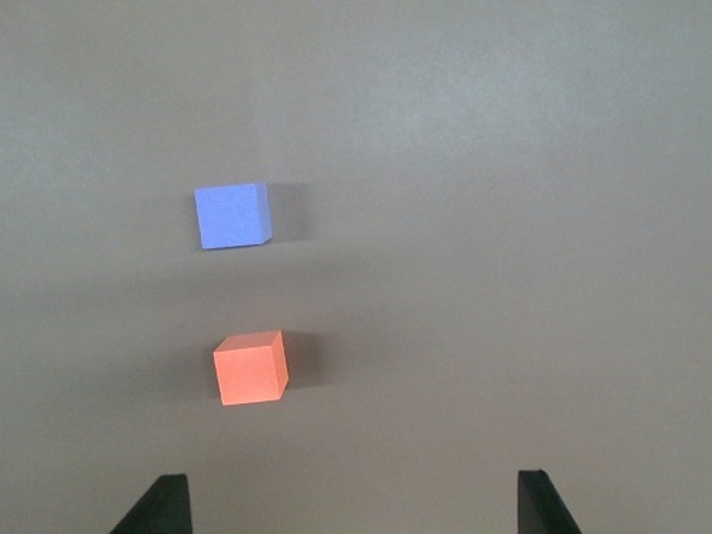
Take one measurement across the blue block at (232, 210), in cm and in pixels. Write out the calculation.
Actual size ≈ 6.0 cm
Opposite edges: (230, 185), (236, 246)
Size in the image = √((236 - 230)² + (246 - 185)²) = 61 px
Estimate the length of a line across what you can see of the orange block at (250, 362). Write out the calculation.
Actual size ≈ 7.0 cm
Opposite edges: (247, 335), (255, 400)
Size in the image = √((255 - 247)² + (400 - 335)²) = 65 px
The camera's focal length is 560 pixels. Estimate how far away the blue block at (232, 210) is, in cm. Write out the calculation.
Depth = focal length · actual size / size in the image = 560 · 6.0 / 61 = 55.1 cm
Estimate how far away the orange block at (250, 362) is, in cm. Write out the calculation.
Depth = focal length · actual size / size in the image = 560 · 7.0 / 65 = 60.3 cm
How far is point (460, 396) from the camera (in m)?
0.651
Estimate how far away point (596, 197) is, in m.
0.607
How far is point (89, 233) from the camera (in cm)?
60.4
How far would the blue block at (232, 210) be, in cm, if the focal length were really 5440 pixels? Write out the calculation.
Depth = focal length · actual size / size in the image = 5440 · 6.0 / 61 = 535.1 cm
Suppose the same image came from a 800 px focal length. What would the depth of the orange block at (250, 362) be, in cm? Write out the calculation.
Depth = focal length · actual size / size in the image = 800 · 7.0 / 65 = 86.2 cm
